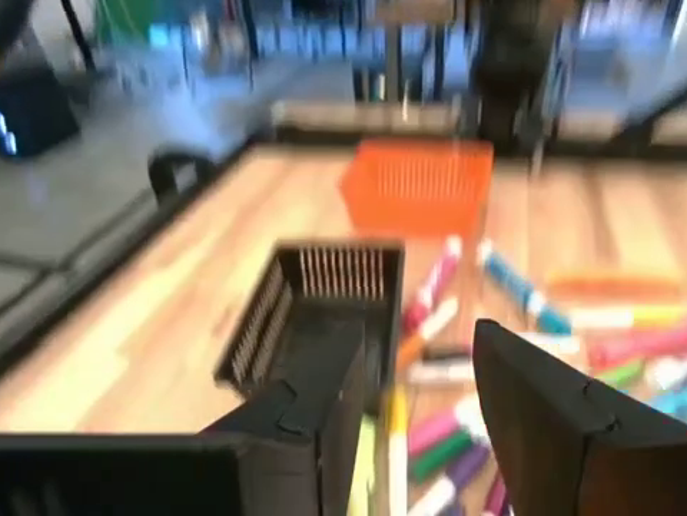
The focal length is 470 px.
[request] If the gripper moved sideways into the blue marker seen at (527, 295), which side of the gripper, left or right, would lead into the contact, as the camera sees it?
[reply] right
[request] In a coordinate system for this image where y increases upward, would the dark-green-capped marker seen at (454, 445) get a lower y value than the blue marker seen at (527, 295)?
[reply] yes
